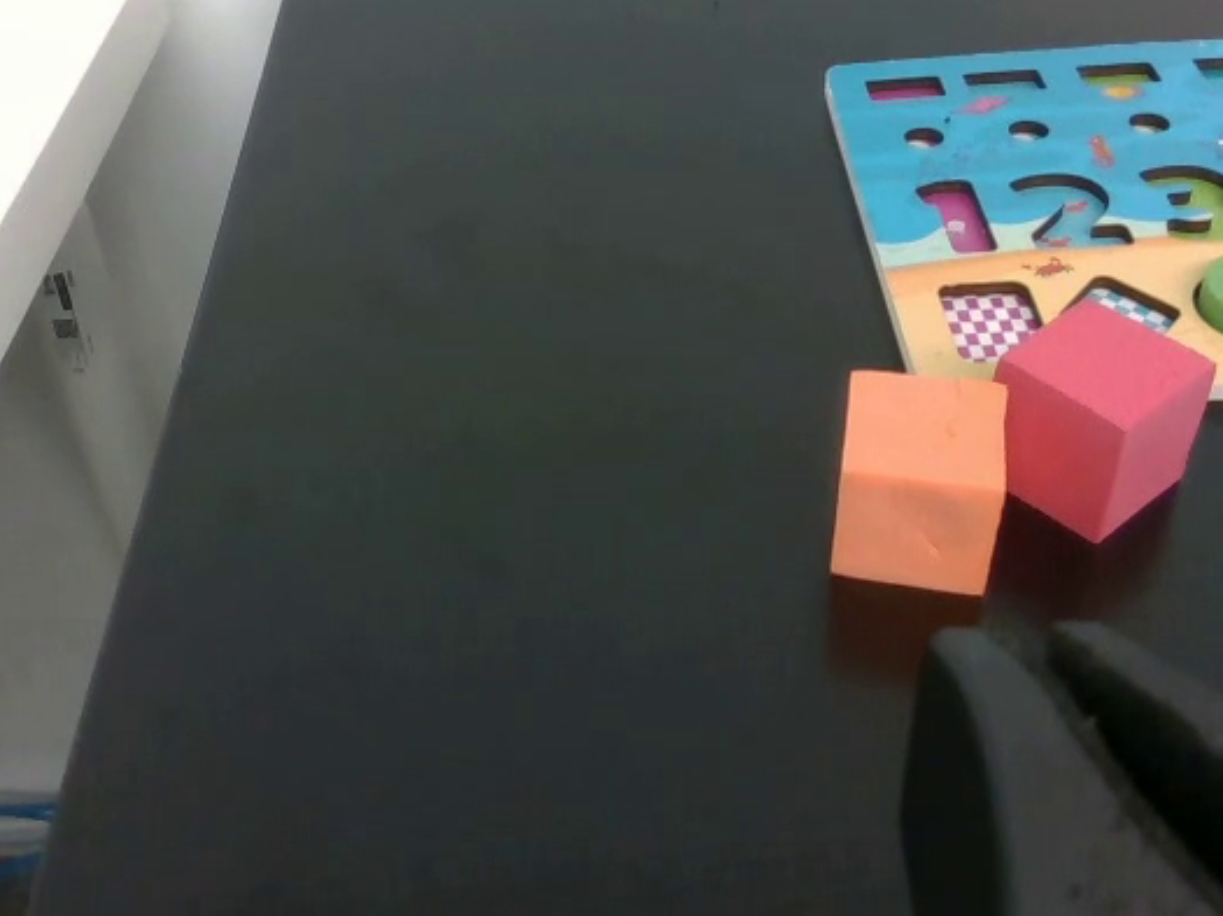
Operator: Looking at this picture, how long is the orange cube?
Robot: Approximately 4.7 centimeters.
Operator: Distance of the orange cube from the lens?
Robot: Approximately 31.2 centimeters.
